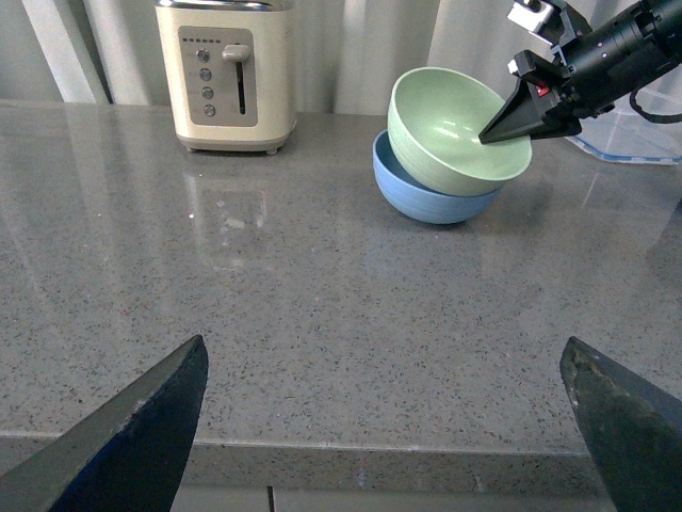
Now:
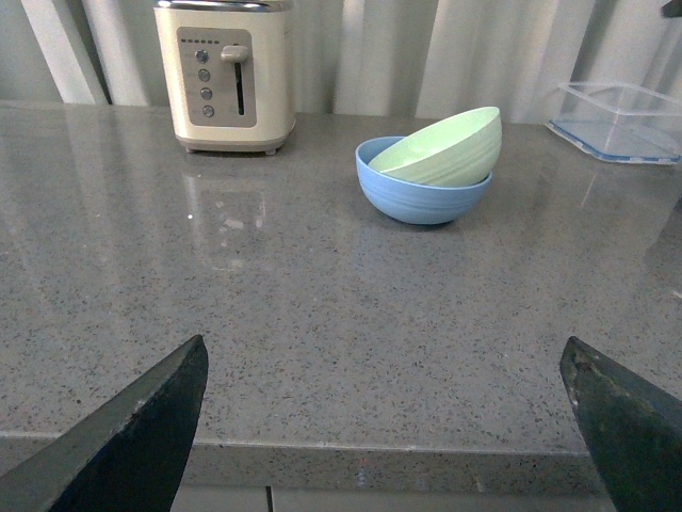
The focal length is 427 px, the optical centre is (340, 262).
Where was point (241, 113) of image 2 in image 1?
[242, 112]
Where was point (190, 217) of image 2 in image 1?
[191, 216]
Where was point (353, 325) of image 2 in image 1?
[355, 325]
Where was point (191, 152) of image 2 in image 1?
[192, 151]
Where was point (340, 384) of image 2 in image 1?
[342, 384]
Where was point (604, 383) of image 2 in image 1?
on the gripper
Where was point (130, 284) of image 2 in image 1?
[131, 283]
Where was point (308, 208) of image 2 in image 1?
[309, 208]
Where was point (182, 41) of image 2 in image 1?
[184, 40]
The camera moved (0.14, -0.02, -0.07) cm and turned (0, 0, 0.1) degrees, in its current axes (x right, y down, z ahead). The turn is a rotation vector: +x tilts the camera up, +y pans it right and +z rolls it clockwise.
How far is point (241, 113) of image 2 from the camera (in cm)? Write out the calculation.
Same point in image 1: (242, 112)
Lens distortion: small
With the camera's turn undone = (242, 112) rotated by (0, 0, -0.1) degrees = (242, 112)
Shift in x = 242 − 241 = 1 px, too small to triangulate
Depth by eye ≈ 53.0 cm
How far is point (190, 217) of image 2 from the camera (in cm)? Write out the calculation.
Same point in image 1: (191, 216)
Lens distortion: small
With the camera's turn undone = (191, 216) rotated by (0, 0, -0.1) degrees = (191, 216)
Shift in x = 191 − 190 = 1 px, too small to triangulate
Depth by eye ≈ 42.6 cm
